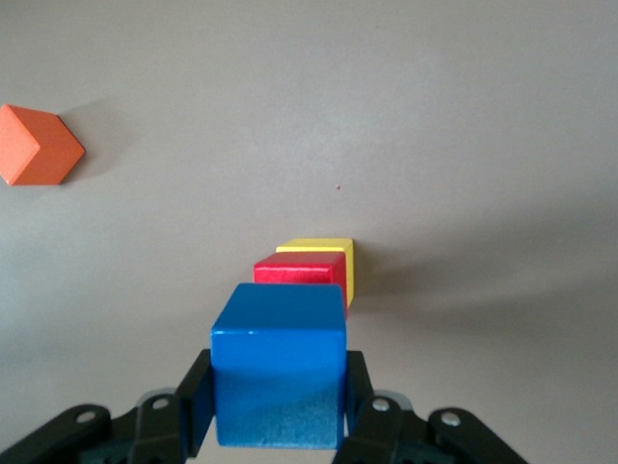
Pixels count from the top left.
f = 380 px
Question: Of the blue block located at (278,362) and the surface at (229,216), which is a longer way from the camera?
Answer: That's the surface at (229,216).

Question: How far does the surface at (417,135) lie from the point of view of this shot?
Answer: That's 0.289 m.

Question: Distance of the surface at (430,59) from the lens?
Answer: It's 0.281 m away.

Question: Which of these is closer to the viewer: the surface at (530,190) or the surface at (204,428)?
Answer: The closer one is the surface at (204,428).

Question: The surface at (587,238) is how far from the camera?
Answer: Roughly 0.270 m from the viewpoint.

